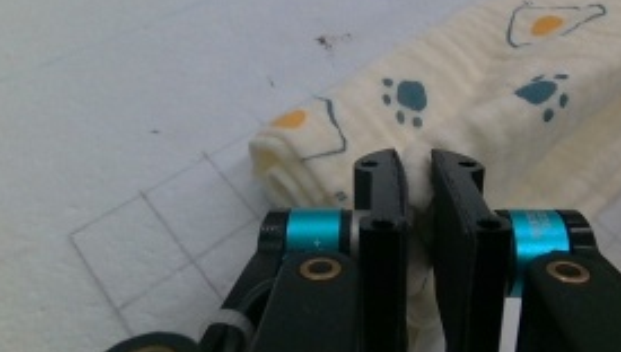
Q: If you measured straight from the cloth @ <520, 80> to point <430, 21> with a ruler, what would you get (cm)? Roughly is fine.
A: About 7 centimeters.
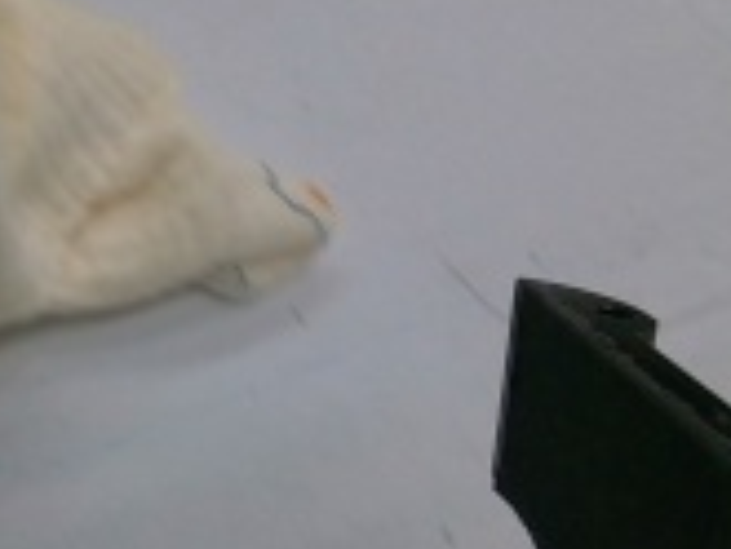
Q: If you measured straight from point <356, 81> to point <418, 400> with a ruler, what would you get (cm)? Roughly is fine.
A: About 10 centimeters.
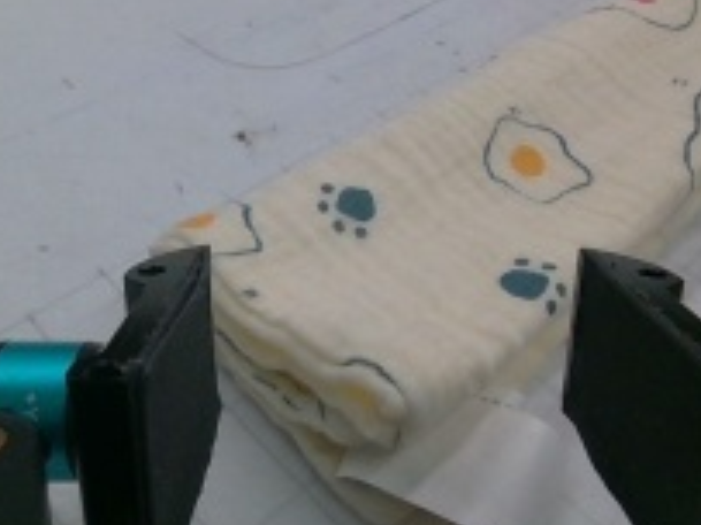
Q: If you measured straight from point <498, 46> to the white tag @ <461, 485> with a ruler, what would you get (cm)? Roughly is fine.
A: About 17 centimeters.
